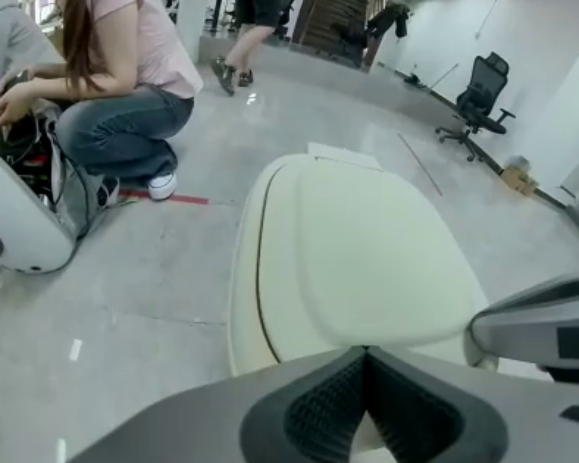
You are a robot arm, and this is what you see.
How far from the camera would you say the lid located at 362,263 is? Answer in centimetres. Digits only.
15.1
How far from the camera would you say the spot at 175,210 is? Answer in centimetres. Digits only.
71.7
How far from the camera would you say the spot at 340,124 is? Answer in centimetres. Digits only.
147.5
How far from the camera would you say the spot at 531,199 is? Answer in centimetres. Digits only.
157.0
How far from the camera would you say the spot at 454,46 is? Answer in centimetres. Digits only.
237.7
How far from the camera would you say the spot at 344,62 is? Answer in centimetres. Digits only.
241.2
